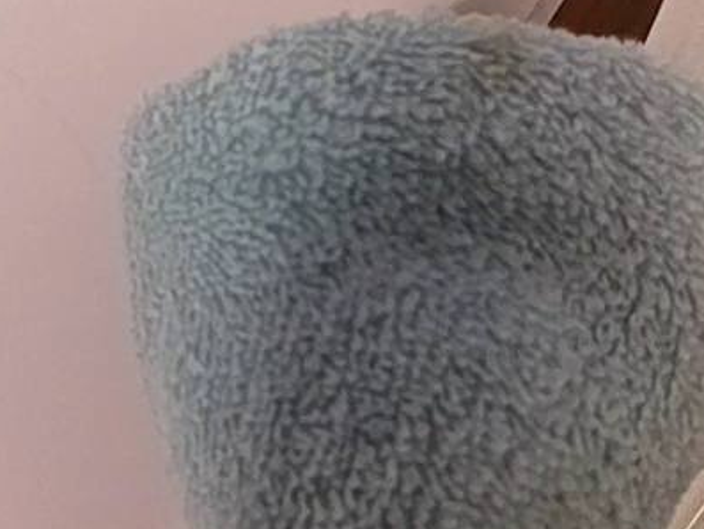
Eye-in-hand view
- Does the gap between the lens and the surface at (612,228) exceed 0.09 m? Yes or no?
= No
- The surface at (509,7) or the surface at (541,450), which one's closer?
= surface at (541,450)
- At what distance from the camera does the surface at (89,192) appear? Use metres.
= 0.290
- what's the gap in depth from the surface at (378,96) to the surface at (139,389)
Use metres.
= 0.315
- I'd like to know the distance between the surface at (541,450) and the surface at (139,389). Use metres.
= 0.366
